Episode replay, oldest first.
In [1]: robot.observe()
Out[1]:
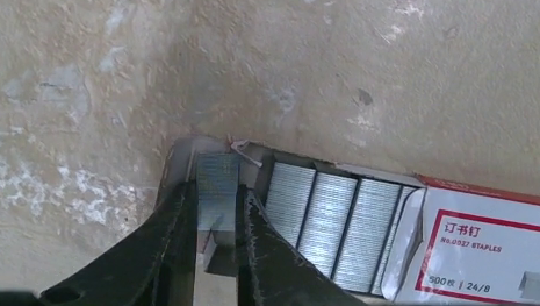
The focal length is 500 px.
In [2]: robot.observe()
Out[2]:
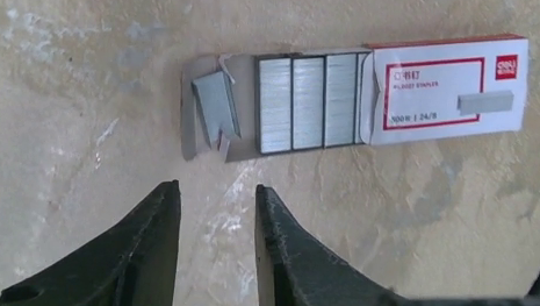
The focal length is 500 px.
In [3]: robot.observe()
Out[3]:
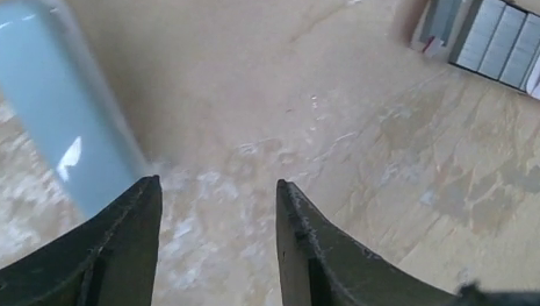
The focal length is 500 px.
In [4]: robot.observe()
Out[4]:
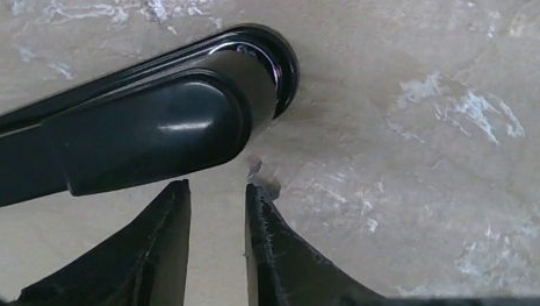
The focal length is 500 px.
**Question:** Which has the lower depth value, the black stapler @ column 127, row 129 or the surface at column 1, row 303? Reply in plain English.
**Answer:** Going with the surface at column 1, row 303.

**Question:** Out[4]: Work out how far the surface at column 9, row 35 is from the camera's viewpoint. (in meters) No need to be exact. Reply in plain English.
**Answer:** Roughly 0.19 m.

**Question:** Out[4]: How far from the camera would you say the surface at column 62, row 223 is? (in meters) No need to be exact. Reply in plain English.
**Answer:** About 0.21 m from the camera.

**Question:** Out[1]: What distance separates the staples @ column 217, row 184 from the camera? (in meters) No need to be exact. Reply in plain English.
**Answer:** Around 0.15 m.

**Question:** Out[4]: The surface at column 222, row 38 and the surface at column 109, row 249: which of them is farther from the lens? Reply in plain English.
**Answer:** The surface at column 222, row 38, I'd say.

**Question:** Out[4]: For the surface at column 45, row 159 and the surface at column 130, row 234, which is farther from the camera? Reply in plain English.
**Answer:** The surface at column 45, row 159, by depth.

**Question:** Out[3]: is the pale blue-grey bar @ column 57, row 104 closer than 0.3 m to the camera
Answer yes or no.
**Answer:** Yes.

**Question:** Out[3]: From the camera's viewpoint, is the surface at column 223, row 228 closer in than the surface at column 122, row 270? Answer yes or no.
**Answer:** No.

